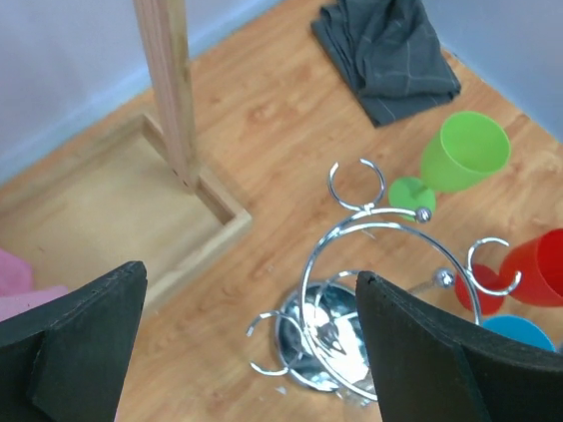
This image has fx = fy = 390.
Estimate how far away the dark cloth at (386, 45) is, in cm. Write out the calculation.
Real size: about 18.1 cm
Edge pixels: (335, 66), (432, 28)
Apparent size = sqrt((432 - 335)^2 + (66 - 28)^2) = 104 px
Distance = focal length * real size / apparent size = 390 * 18.1 / 104 = 67.9 cm
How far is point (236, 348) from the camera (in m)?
0.513
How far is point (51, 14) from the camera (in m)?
0.466
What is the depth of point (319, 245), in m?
0.304
